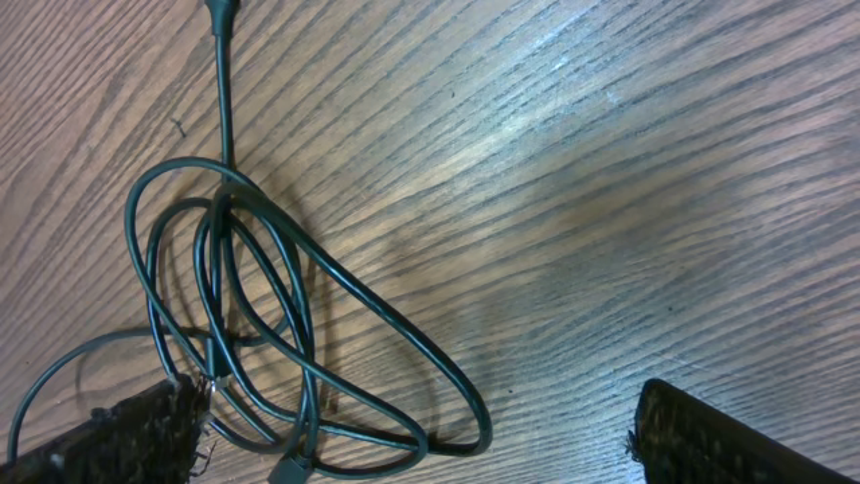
<question>What's the left-right, up-down, front-back correction to get the jaws on the black plug located at (222, 26)? [centimeters]</question>
<answer>left: 8.8 centimetres / up: 7.7 centimetres / forward: 13.3 centimetres</answer>
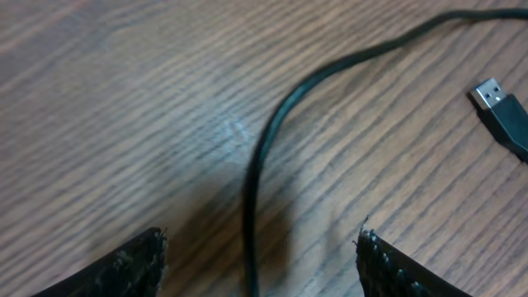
<question>What's the left-right, up-down, front-back correction to get the jaws on the USB plug? [centimeters]</question>
<answer>right: 12.2 centimetres / up: 2.9 centimetres / forward: 6.0 centimetres</answer>
